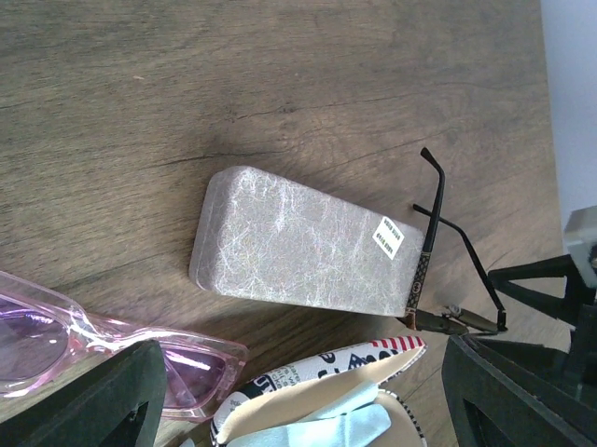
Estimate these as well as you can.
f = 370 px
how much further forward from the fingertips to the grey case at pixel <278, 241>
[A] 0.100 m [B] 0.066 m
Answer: A
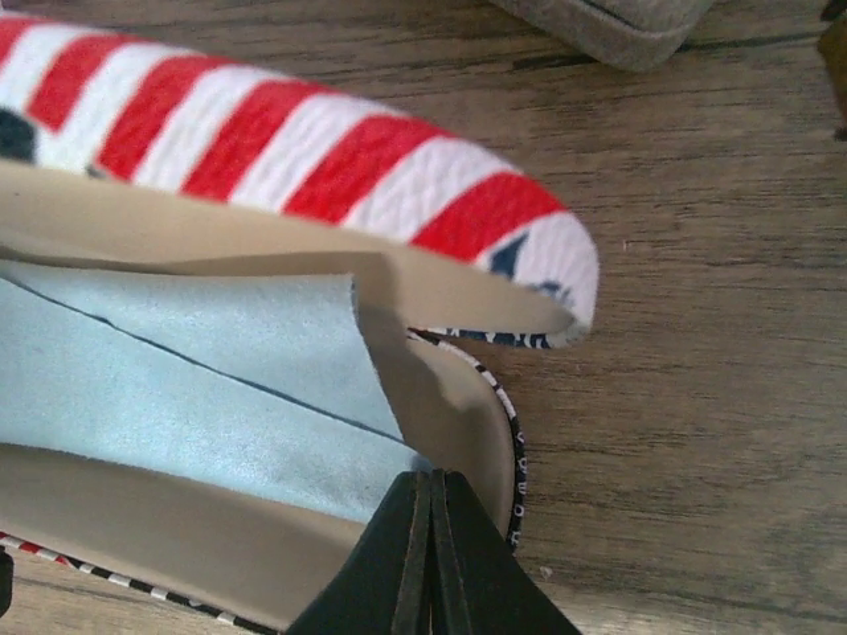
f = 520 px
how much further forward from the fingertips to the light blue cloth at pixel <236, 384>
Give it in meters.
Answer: 0.011 m
